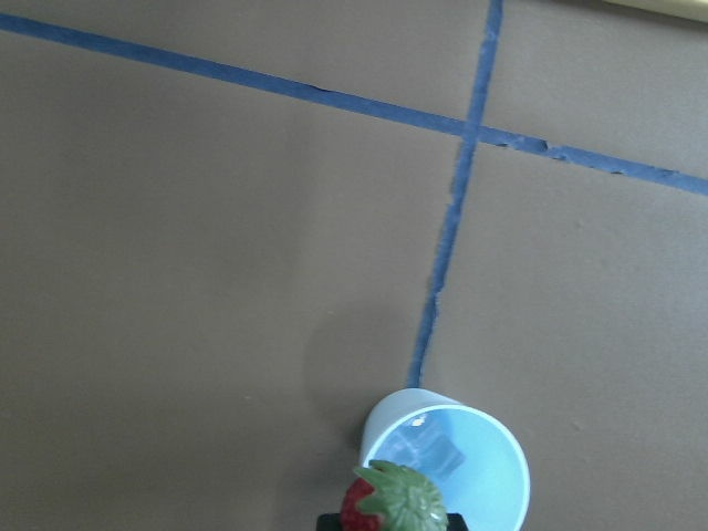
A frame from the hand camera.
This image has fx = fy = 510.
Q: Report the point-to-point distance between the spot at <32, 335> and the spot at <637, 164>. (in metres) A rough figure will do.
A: approx. 0.38 metres
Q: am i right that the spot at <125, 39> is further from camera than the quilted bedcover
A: I don't see a quilted bedcover.
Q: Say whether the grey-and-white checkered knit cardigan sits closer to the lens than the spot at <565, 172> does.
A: I can't see the grey-and-white checkered knit cardigan here.
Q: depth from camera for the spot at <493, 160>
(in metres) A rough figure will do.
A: approx. 0.32 metres
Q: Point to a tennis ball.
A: No tennis ball in view, so I can't say.
